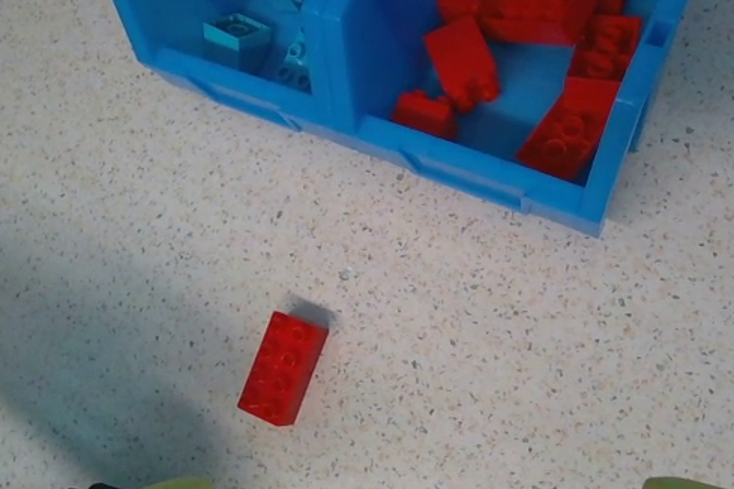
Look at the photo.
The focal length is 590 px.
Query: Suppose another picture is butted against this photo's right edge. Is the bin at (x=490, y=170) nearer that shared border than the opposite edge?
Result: Yes
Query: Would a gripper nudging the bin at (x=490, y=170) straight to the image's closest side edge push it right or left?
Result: Right
